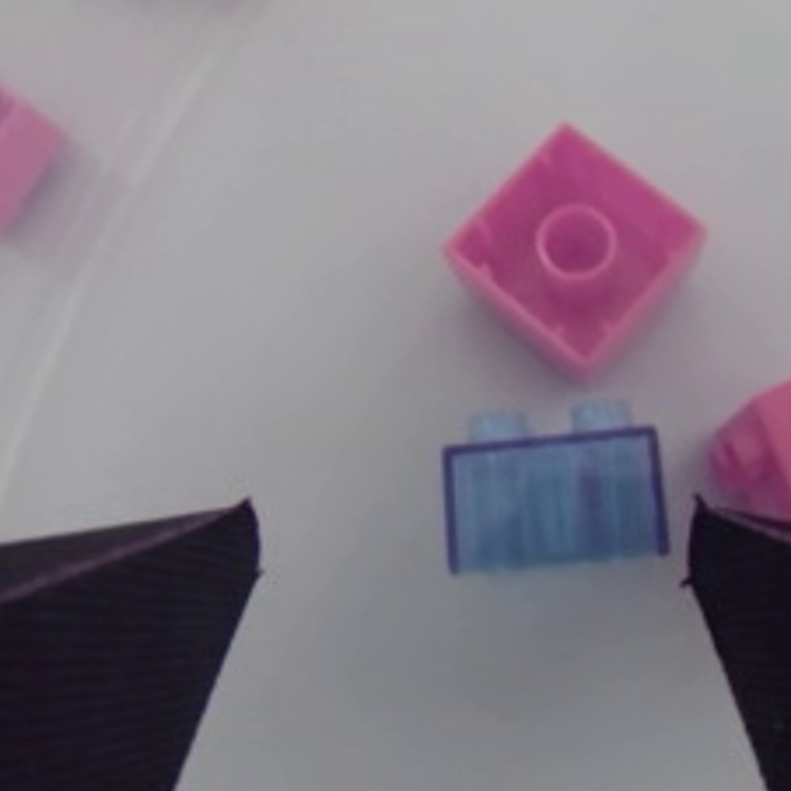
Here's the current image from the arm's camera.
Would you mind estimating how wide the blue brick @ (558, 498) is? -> 19 mm or so.
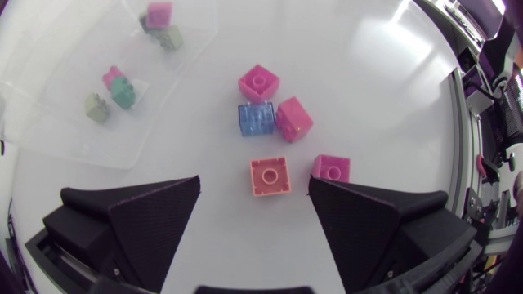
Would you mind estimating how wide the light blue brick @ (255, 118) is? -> 32 mm or so.
